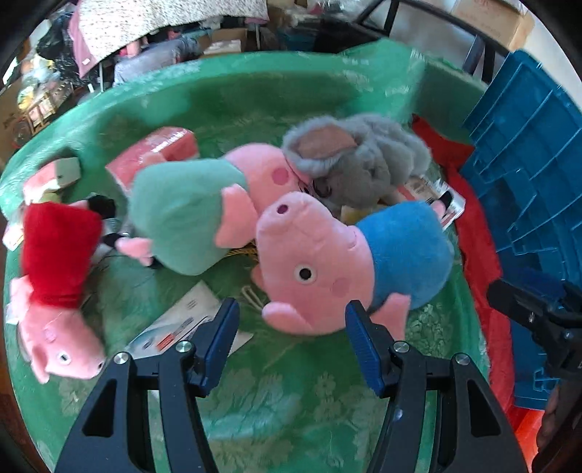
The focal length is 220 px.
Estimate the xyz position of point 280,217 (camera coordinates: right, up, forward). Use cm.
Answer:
(-0.6, 1.8, 14.4)

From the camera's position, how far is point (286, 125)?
342 mm

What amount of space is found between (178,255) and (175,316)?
63mm

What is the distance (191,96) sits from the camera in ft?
0.863

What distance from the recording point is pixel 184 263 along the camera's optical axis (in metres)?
0.171

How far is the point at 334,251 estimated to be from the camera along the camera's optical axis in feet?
0.471

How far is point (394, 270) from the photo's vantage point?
5.91 inches

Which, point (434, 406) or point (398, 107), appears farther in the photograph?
point (398, 107)

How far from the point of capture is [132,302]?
7.31 inches

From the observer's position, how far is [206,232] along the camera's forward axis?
6.44 inches

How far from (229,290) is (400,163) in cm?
20.8

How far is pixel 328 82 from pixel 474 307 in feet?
1.392

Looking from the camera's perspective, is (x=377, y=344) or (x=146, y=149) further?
(x=146, y=149)

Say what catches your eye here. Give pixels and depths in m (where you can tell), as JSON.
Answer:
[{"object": "green tablecloth", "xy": [284, 400], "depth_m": 0.168}, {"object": "grey koala plush", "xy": [357, 156], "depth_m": 0.180}, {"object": "paper leaflet", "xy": [181, 320], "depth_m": 0.180}, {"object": "teal shirt", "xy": [181, 211], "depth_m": 0.152}, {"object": "red dress", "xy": [55, 284]}, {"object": "blue shirt", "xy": [411, 254], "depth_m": 0.151}]

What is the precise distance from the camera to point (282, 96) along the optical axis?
0.312m

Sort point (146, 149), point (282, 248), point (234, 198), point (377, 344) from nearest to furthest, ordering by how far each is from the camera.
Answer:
1. point (377, 344)
2. point (282, 248)
3. point (234, 198)
4. point (146, 149)

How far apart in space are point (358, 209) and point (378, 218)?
0.043 meters

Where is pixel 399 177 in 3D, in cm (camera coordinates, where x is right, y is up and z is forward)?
(11.0, 6.8, 19.8)
